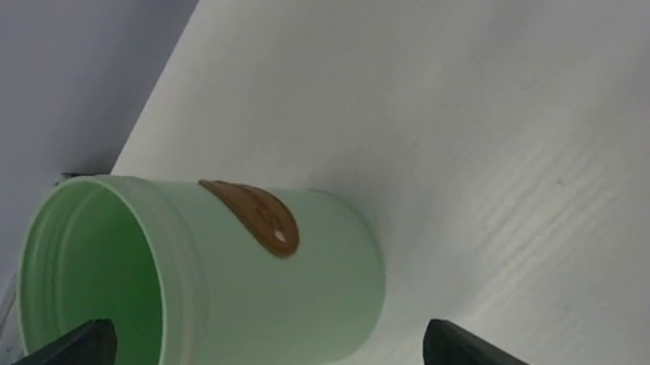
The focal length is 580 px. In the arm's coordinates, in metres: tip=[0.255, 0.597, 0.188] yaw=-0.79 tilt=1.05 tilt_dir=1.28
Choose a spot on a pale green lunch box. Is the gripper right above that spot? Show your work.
Pale green lunch box: at (225, 290)
Where the gripper would land: (491, 293)
Error right in the image ≈ -0.062 m
Error up in the image ≈ 0.005 m
Image right, in the arm's axes = (cos(yaw), sin(yaw)) = (cos(-0.79), sin(-0.79)) = (0.704, -0.710)
Image up, in the arm's axes = (-sin(yaw), cos(yaw)) = (0.710, 0.704)
Move = error right × image right + error up × image up = -0.062 × (0.704, -0.710) + 0.005 × (0.710, 0.704) = (-0.040, 0.048) m
Goal = tip + move = (0.255, 0.597) + (-0.040, 0.048) = (0.215, 0.645) m
Length of the move = √((-0.040)² + 0.048²) = 0.062 m
Lined up (within 0.02 m)? 0.062 ≥ 0.02, so no
